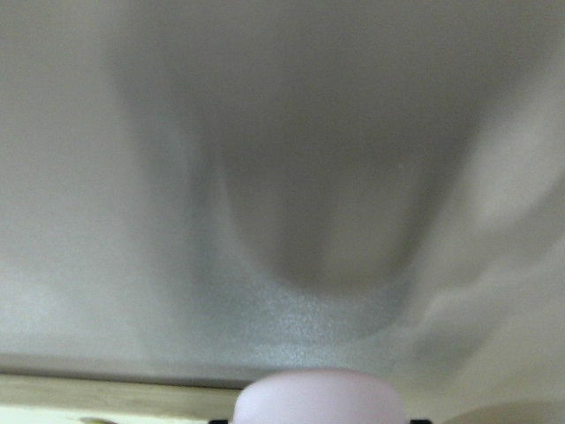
> The spot at (505, 364) is it farther from camera than the spot at (61, 64)?
yep
> From this vantage point, how far off is the spot at (195, 18)?
7.7 cm
> I'd like the distance from the camera to the spot at (162, 15).
7.7 cm
